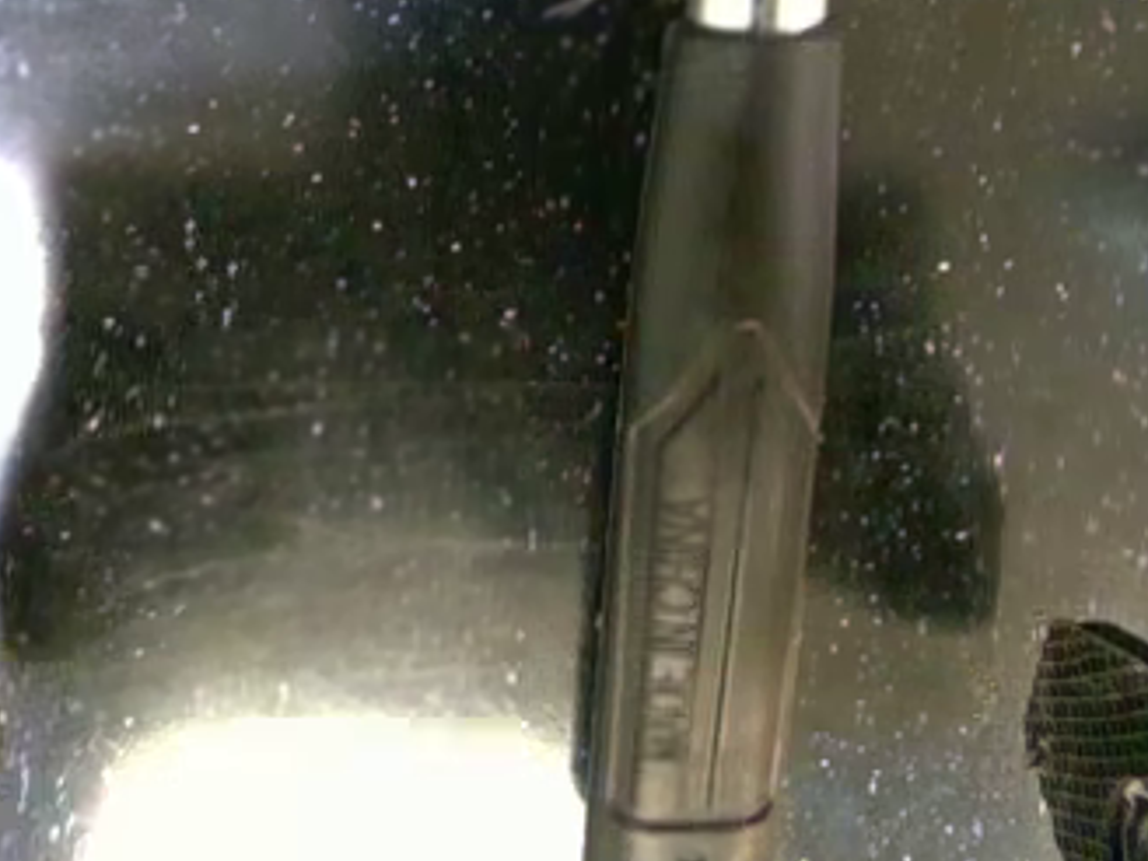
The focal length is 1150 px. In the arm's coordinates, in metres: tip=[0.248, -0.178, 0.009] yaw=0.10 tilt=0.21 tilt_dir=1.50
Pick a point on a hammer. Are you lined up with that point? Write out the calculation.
Hammer: pixel (715, 425)
Spot straight below the gripper: (517, 629)
Offset right in the image ≈ 0.014 m
Offset up in the image ≈ 0.023 m
Image right, in the arm's axes = (cos(yaw), sin(yaw)) = (cos(0.10), sin(0.10)) = (0.995, 0.100)
Image up, in the arm's axes = (-sin(yaw), cos(yaw)) = (-0.100, 0.995)
Move = offset right × image right + offset up × image up = 0.014 × (0.995, 0.100) + 0.023 × (-0.100, 0.995) = (0.012, 0.024) m
New position = tip + move = (0.248, -0.178) + (0.012, 0.024) = (0.260, -0.154) m
Length of the move = √(0.012² + 0.024²) = 0.027 m
Lined up (within 0.02 m)? 0.027 ≥ 0.02, so no
